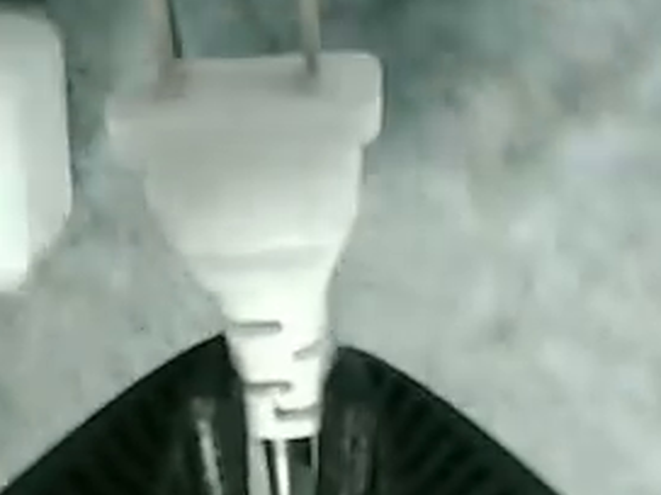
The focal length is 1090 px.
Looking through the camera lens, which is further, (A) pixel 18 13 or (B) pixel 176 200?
(A) pixel 18 13

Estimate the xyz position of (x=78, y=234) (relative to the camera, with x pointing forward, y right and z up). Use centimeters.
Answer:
(14.8, -3.4, 0.2)

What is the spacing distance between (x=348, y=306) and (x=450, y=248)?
0.055 ft

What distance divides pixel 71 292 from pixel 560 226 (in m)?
0.07

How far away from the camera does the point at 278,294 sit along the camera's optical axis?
108mm

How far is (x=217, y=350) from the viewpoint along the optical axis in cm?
12.0

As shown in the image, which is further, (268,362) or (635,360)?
(635,360)

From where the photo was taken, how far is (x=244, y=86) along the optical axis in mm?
102

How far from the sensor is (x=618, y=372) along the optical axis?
155 millimetres

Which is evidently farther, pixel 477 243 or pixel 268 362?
pixel 477 243

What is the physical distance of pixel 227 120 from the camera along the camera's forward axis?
0.10 m

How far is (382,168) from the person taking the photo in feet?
0.46

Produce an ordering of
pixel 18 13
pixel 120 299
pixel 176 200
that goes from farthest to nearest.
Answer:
1. pixel 120 299
2. pixel 18 13
3. pixel 176 200

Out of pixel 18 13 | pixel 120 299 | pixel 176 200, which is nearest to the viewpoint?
pixel 176 200

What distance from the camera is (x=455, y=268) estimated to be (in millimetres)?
148

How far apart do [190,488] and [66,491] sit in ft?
0.05

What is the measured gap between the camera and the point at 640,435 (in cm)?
16.0

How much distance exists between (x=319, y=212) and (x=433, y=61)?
40mm

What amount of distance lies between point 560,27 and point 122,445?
2.75 inches

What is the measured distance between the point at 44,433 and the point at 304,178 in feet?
0.27

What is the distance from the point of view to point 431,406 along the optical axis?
0.12 meters

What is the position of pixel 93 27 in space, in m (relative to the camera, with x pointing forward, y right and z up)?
(0.134, -0.029, 0.027)

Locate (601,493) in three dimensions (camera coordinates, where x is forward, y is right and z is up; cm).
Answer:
(16.6, 4.1, -3.7)
